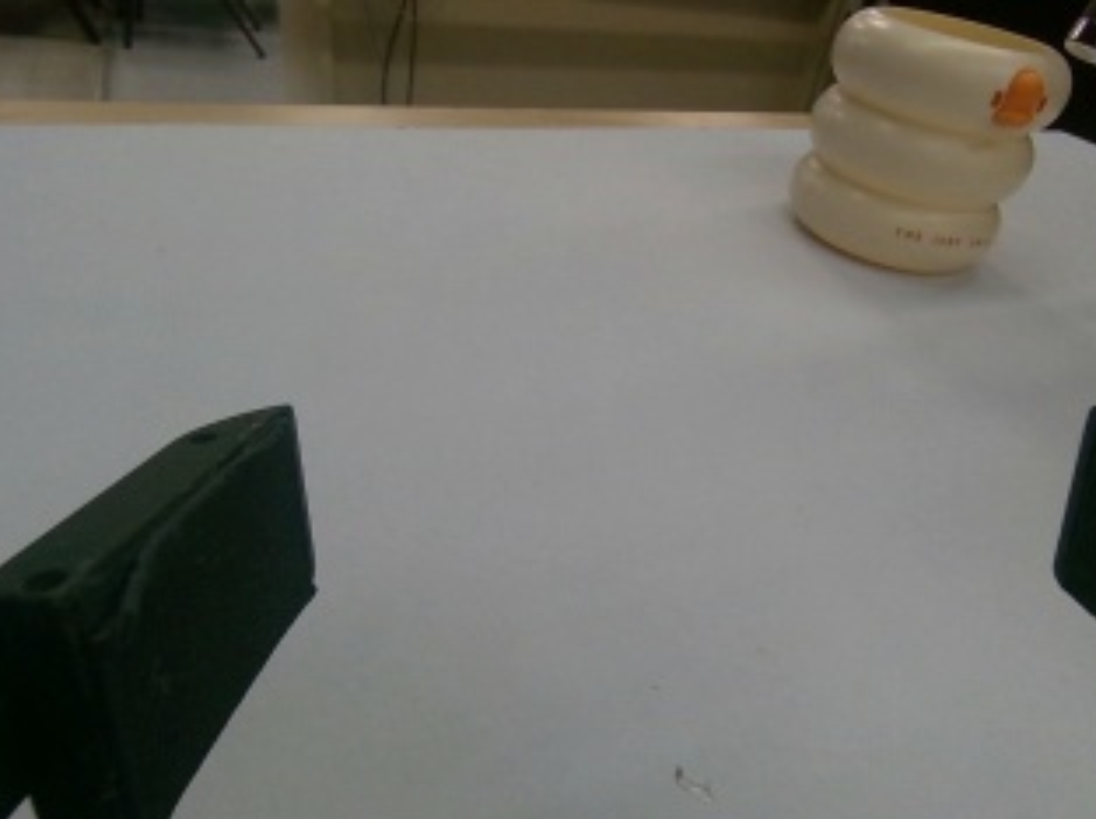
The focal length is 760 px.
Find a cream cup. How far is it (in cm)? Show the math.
Pixel: (943, 169)
Edge pixels: (812, 129), (1019, 182)
Span in the image = √((1019 − 812)² + (182 − 129)²) = 214 px
Real span ≈ 9.4 cm
Distance = focal length × real span ÷ span in the image = 760 × 9.4 ÷ 214 = 33.4 cm
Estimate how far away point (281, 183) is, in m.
0.33
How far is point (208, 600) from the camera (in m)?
0.07
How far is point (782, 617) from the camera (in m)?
0.18
